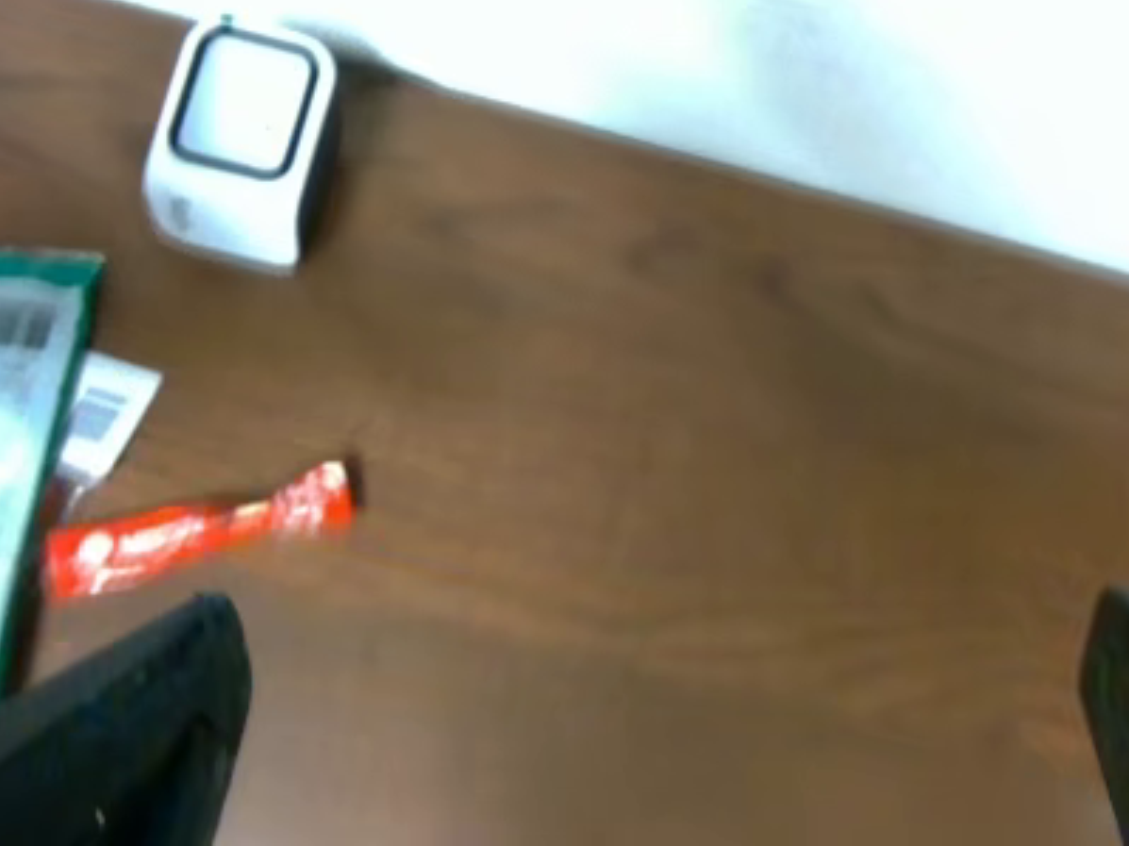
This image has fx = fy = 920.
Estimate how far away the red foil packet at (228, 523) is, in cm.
46.7
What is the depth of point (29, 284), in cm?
52.7
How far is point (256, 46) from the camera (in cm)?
53.8
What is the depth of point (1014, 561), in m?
0.59
